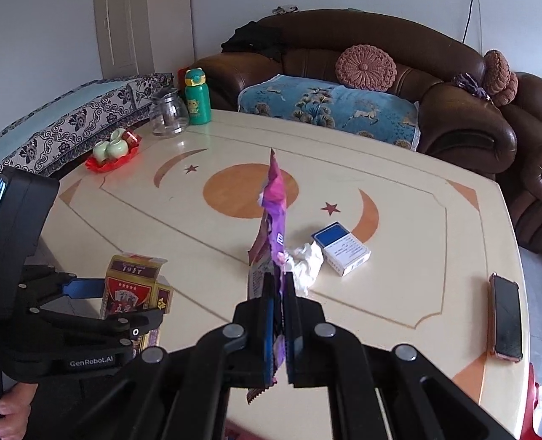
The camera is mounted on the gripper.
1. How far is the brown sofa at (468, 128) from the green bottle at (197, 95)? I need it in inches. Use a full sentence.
Between the brown sofa at (468, 128) and the green bottle at (197, 95), the distance is 42.1 inches.
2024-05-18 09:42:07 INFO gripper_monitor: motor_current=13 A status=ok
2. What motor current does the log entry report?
The log entry reports a motor current of 13 A.
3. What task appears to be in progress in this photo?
A gripper appears to be picking up or moving a purple wrapper, perhaps to clear litter.
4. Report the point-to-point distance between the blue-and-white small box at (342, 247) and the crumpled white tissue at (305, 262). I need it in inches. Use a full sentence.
Measured point to point, the blue-and-white small box at (342, 247) and the crumpled white tissue at (305, 262) are 2.8 inches apart.
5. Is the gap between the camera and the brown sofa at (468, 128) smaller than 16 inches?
nope
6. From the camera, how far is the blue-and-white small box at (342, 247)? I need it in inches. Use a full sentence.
Measured from the camera, the blue-and-white small box at (342, 247) is 15.6 inches away.
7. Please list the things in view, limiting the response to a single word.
Table
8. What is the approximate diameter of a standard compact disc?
About 12 centimetres
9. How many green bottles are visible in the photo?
One green bottle
